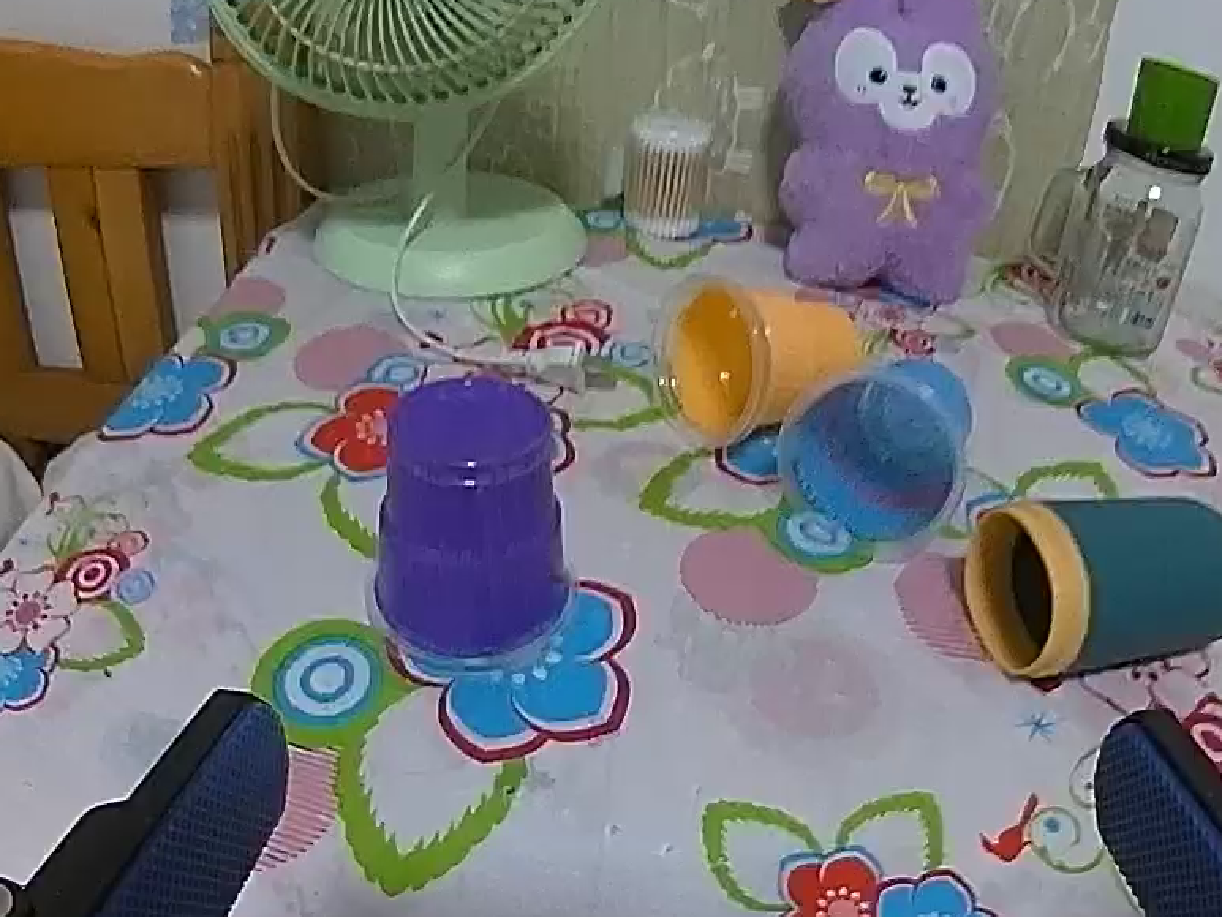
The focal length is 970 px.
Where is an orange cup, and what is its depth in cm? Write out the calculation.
Location: (742, 356)
Edges: (668, 403), (812, 301)
Span in the image = sqrt((812 - 668)**2 + (403 - 301)**2) = 176 px
True span ~ 8.5 cm
Distance = focal length * true span / span in the image = 970 * 8.5 / 176 = 46.8 cm
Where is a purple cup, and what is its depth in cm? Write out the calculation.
Location: (470, 520)
Edges: (449, 380), (479, 658)
Span in the image = sqrt((479 - 449)**2 + (658 - 380)**2) = 280 px
True span ~ 9.3 cm
Distance = focal length * true span / span in the image = 970 * 9.3 / 280 = 32.2 cm
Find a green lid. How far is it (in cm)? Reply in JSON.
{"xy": [1172, 100], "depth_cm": 51.1}
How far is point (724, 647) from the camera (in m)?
0.341
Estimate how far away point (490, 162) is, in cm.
68.0
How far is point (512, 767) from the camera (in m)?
0.286
